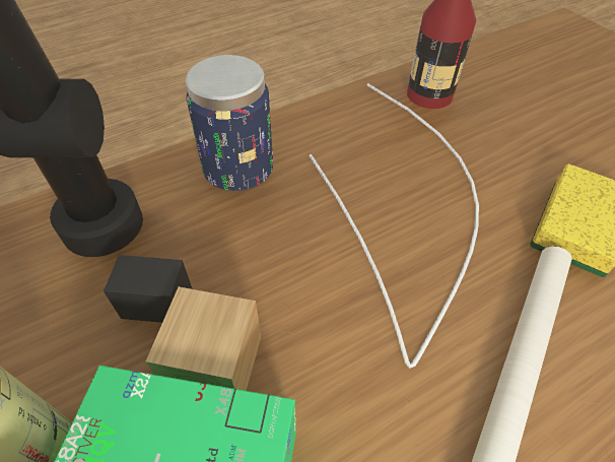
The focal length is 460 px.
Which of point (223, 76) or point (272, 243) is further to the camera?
point (272, 243)

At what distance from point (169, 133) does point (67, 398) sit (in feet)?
5.305

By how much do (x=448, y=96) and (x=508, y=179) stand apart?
0.451 ft

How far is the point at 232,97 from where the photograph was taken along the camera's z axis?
0.392 metres

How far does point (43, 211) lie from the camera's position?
1.510 feet

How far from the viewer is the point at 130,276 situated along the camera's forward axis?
0.358m

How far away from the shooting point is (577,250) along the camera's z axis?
41.1cm

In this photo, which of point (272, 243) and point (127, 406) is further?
point (272, 243)

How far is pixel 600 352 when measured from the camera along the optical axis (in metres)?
0.372

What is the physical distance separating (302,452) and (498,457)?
0.131m

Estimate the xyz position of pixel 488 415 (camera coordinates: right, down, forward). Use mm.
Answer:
(128, 131, 324)

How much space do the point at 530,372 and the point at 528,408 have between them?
0.026m

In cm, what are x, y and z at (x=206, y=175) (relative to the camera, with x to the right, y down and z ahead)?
(-10.6, -5.8, 47.6)

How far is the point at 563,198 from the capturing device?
441mm

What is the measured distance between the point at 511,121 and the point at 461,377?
0.347 m

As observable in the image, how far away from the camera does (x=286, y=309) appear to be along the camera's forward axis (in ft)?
1.291

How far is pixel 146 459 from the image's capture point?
0.249 meters

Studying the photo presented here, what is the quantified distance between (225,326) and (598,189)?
1.253 feet

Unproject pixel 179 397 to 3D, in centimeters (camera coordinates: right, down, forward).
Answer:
(-7.7, 9.9, 27.1)

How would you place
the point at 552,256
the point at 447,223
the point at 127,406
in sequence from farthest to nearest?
the point at 447,223
the point at 552,256
the point at 127,406

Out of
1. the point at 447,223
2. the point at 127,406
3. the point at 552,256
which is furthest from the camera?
the point at 447,223

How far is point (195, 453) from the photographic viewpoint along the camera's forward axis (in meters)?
0.251
